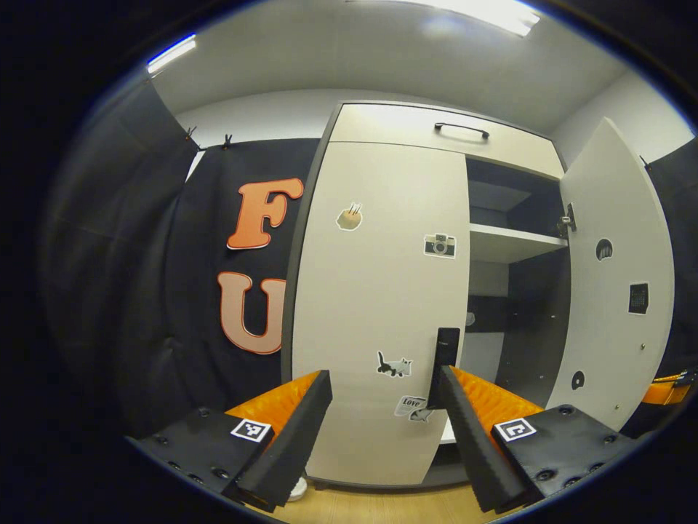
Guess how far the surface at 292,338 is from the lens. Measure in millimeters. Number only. 333
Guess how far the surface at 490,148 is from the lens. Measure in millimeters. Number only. 347
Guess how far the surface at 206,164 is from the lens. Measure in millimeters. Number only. 909
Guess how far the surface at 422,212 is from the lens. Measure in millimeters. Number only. 338
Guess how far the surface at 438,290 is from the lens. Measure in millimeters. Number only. 311
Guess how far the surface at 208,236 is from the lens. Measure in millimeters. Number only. 852
